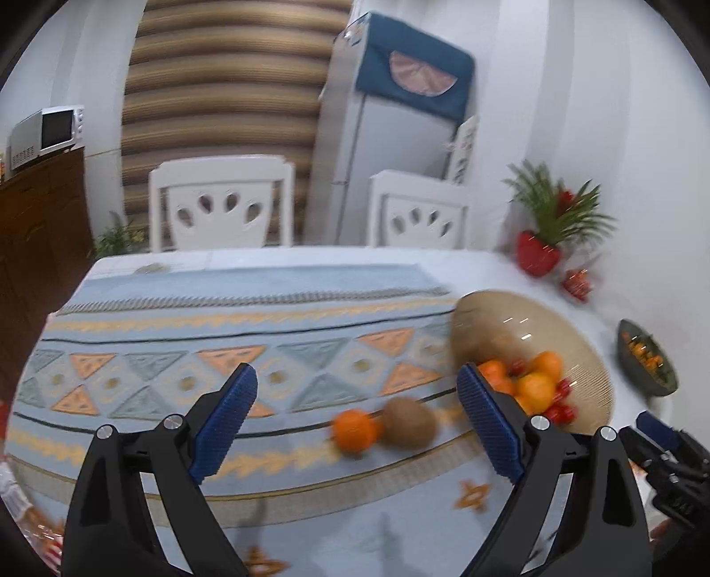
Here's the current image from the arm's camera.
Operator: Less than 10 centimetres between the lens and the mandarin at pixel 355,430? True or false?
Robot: False
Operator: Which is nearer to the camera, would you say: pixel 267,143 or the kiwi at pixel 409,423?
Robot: The kiwi at pixel 409,423
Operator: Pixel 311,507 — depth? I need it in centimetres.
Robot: ~17.2 centimetres
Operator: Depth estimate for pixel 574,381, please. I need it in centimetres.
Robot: ~29.9 centimetres
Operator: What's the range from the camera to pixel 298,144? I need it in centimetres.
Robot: ~149.9 centimetres
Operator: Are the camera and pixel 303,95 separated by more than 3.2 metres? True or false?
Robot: False
